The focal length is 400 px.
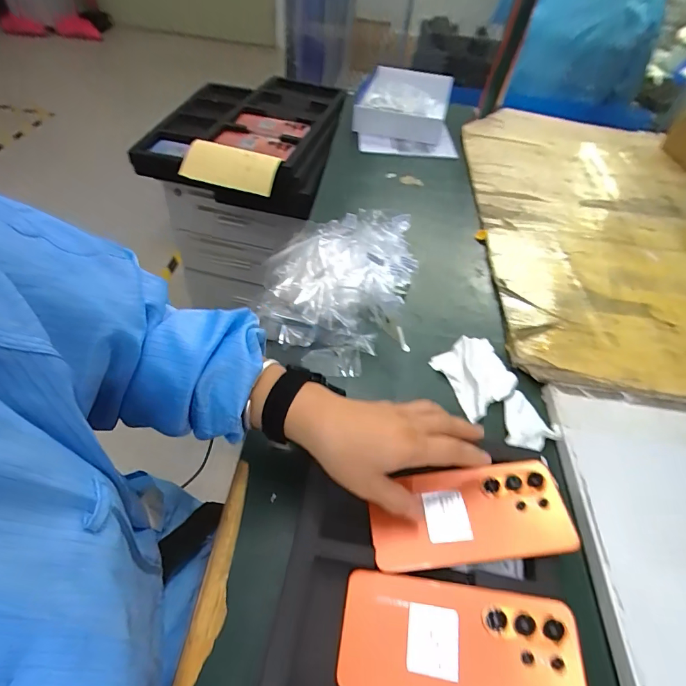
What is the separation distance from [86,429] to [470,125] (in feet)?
2.701

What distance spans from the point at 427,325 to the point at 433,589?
316 mm

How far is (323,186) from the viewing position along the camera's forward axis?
29.15 inches

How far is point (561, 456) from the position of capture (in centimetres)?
41.3

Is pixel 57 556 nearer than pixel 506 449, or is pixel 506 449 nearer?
pixel 57 556

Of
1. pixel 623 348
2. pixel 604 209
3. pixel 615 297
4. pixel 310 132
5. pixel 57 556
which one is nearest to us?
pixel 57 556

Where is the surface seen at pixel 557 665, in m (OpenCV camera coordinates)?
(0.150, 0.226, 0.281)

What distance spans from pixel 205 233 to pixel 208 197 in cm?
12.0

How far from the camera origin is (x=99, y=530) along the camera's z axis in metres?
0.208

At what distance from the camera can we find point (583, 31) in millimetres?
843

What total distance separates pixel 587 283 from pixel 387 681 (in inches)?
22.02

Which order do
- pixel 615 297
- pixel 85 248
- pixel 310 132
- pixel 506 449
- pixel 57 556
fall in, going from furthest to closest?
pixel 310 132 > pixel 615 297 > pixel 506 449 > pixel 85 248 > pixel 57 556

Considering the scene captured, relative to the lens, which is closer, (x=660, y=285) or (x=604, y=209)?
(x=660, y=285)

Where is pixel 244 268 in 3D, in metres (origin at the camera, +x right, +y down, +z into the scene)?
(-0.250, -0.188, 1.020)

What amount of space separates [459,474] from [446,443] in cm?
6.1

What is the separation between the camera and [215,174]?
0.662 metres

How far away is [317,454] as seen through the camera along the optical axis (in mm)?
322

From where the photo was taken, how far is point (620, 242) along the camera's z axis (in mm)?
659

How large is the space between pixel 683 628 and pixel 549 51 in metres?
1.002

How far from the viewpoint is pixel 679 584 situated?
0.336m

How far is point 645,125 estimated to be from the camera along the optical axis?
36.34 inches

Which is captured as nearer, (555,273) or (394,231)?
(394,231)

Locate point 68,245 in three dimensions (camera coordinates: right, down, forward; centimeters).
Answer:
(-18.1, -6.4, 26.6)
